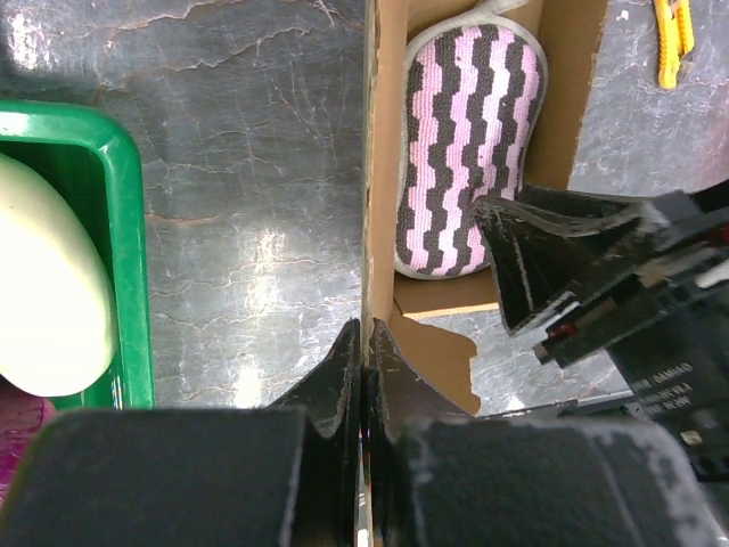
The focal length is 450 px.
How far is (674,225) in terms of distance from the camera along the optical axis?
5.59 inches

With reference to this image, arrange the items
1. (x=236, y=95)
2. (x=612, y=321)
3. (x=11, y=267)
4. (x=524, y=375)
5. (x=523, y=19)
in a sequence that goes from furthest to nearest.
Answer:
1. (x=524, y=375)
2. (x=523, y=19)
3. (x=236, y=95)
4. (x=612, y=321)
5. (x=11, y=267)

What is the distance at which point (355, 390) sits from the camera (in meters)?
0.09

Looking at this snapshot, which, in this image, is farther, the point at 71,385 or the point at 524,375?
the point at 524,375

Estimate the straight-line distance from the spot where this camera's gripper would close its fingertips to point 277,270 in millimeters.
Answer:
134

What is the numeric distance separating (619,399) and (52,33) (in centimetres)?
62.7

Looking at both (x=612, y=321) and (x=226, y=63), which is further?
(x=226, y=63)

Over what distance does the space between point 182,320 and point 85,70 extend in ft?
0.44

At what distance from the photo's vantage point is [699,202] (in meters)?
0.18

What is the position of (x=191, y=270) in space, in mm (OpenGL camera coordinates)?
(-99, 2, -246)

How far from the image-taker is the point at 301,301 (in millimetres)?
286

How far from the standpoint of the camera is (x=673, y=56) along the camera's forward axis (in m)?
0.32

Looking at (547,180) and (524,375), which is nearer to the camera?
(547,180)

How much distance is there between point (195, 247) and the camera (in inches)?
9.51

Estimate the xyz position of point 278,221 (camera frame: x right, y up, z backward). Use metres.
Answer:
(-0.053, 0.030, -0.256)

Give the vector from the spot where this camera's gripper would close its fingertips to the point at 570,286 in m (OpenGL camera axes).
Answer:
(0.081, 0.015, -0.026)

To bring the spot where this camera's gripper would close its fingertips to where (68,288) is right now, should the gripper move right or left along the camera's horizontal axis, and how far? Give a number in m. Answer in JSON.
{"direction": "left", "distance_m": 0.108}

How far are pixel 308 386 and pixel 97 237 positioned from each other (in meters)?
0.14

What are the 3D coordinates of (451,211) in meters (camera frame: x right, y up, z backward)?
(0.047, 0.037, -0.264)

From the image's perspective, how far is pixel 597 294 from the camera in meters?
0.17

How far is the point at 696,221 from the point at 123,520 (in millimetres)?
169

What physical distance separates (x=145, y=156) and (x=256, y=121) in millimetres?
56

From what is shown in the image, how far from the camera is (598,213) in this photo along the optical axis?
8.66 inches

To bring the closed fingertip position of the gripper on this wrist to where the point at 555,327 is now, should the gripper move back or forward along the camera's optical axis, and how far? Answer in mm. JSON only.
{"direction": "forward", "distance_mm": 54}

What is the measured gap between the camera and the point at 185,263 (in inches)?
9.55

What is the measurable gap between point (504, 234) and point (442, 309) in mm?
67

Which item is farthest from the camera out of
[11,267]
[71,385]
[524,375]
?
[524,375]
